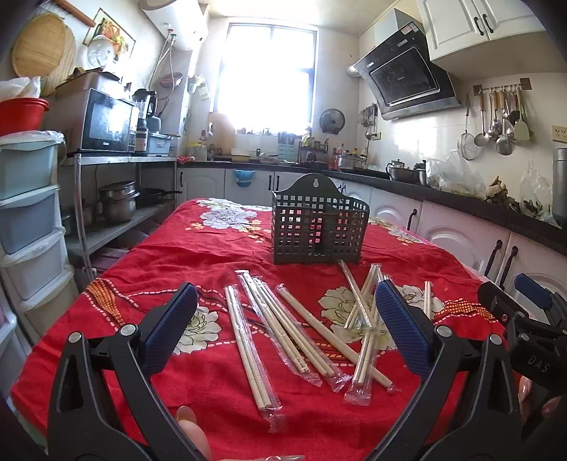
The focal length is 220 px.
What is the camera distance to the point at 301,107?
2238 millimetres

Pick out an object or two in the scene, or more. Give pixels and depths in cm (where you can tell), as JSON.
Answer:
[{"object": "dark perforated utensil holder", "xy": [319, 231], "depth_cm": 38.4}, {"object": "microwave", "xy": [106, 121]}, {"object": "red flowered tablecloth", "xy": [198, 255], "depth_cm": 36.9}]

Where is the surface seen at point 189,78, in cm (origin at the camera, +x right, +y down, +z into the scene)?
(-94.5, -148.1, 167.7)

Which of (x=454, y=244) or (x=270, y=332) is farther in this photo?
(x=454, y=244)

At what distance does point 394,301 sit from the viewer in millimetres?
88

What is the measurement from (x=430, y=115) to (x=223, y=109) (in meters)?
2.029

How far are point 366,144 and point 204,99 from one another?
181.1cm

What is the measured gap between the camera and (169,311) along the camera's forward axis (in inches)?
3.05

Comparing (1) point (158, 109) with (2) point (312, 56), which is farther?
(2) point (312, 56)

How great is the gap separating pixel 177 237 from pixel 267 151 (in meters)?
1.959

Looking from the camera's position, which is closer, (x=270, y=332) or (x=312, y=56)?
(x=270, y=332)

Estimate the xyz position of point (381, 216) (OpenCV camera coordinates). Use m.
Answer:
(0.471, -0.049, 0.980)

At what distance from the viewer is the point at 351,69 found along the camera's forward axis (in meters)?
1.952

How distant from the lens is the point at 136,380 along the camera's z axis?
0.039m

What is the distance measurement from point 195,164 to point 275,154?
776 mm

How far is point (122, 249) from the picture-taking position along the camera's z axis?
927 mm

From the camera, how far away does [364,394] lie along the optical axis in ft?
0.444

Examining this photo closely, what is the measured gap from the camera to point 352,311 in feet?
0.838
